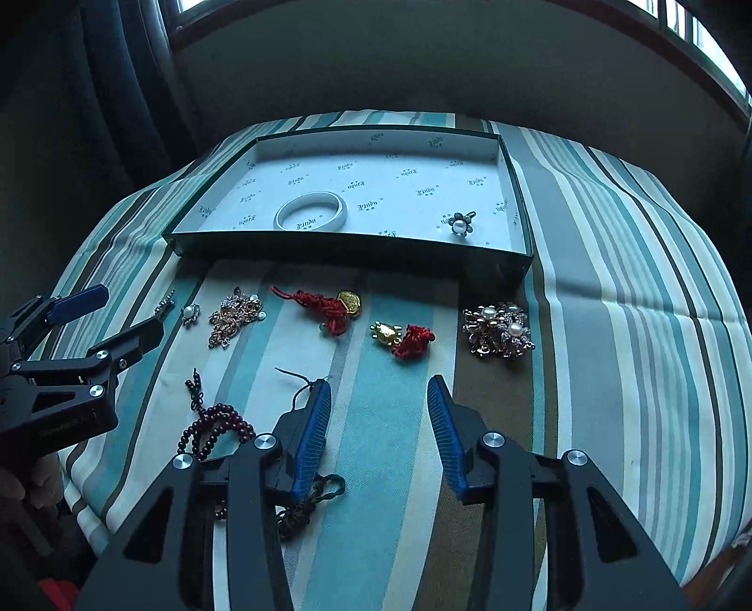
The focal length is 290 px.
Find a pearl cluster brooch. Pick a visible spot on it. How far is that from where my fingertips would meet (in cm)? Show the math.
Where the fingertips would meet: at (381, 394), depth ~ 12.9 cm
Pearl cluster brooch: at (498, 332), depth ~ 16.2 cm
Ahead = object depth - fingertip depth = 16.2 - 12.9 = 3.3 cm
Right of the fingertips ~ 7.1 cm
Down from the fingertips ~ -2.7 cm
Straight-line distance = sqrt(ahead**2 + right**2 + down**2) = sqrt(3.3**2 + 7.1**2 + (-2.7)**2) = 8.3 cm
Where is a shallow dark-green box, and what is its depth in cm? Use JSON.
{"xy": [353, 249], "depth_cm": 19.5}
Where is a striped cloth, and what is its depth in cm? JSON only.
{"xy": [611, 306], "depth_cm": 17.4}
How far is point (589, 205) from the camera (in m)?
0.25
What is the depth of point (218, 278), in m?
0.23
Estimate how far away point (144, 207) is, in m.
0.35
